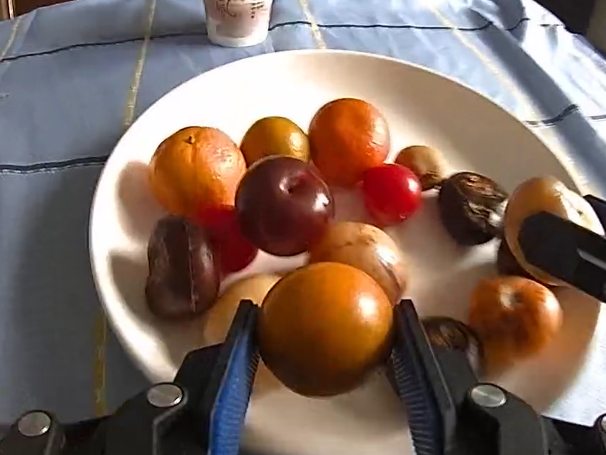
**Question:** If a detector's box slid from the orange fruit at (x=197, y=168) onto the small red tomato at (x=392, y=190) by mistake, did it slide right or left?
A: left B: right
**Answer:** B

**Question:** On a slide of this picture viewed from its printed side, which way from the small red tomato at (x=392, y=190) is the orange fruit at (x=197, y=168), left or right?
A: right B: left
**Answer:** B

